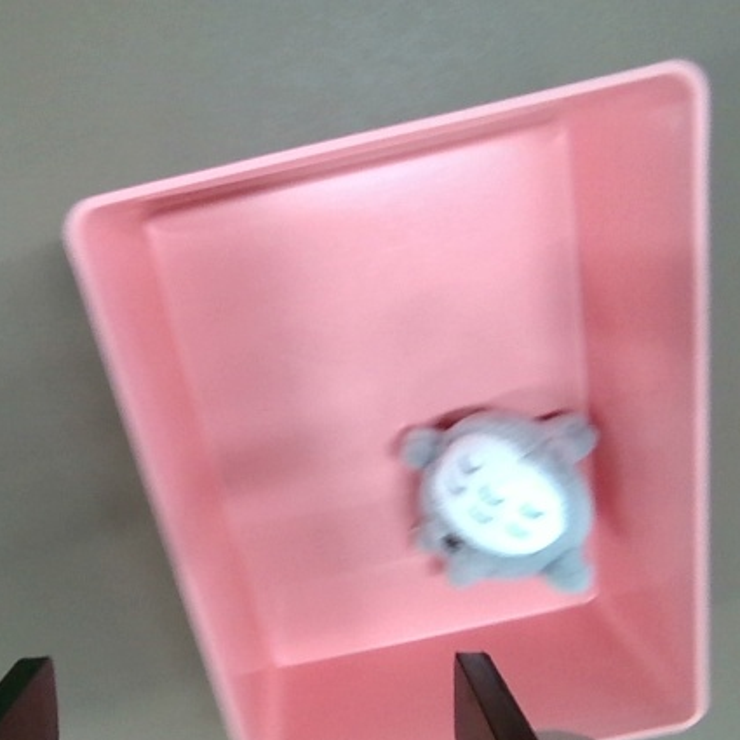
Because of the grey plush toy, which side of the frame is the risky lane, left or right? right
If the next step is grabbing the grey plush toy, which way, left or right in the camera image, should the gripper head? right
